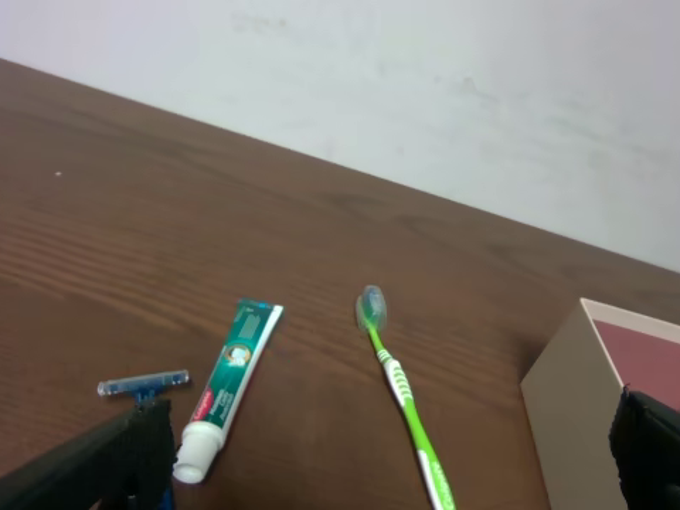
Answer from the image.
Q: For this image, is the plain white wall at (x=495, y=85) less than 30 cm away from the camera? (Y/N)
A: N
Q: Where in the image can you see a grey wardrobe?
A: The camera can't see the grey wardrobe from here.
